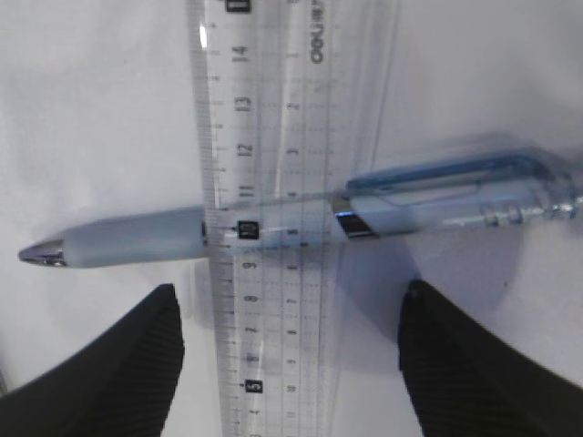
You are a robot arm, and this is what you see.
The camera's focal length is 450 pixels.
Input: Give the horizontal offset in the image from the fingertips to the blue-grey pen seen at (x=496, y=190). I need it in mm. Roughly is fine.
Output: 46 to the right
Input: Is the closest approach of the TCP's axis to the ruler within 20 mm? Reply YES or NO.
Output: NO
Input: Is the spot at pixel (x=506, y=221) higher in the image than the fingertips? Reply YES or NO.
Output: YES
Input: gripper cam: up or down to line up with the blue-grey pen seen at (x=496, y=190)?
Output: up
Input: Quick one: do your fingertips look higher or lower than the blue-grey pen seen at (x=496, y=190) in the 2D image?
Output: lower
